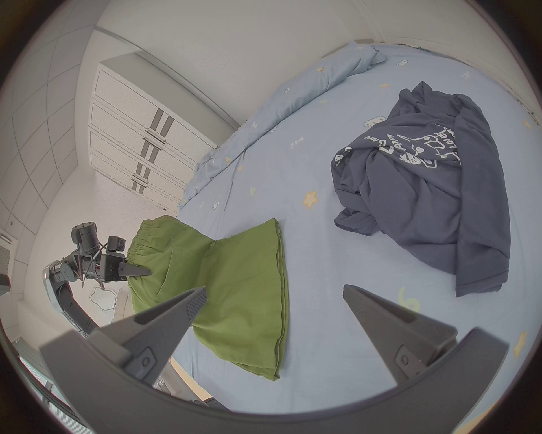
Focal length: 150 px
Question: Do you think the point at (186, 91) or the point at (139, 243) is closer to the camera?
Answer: point at (139, 243)

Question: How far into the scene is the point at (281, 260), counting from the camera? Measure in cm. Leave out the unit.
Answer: 24.6

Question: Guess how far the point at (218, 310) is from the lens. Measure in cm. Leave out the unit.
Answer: 26.8

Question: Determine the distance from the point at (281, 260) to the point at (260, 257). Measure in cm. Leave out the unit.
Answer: 5.0

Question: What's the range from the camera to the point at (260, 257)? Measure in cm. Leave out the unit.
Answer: 27.8

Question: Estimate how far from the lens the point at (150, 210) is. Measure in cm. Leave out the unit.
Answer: 214.3

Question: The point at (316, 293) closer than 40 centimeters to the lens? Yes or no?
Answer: Yes.

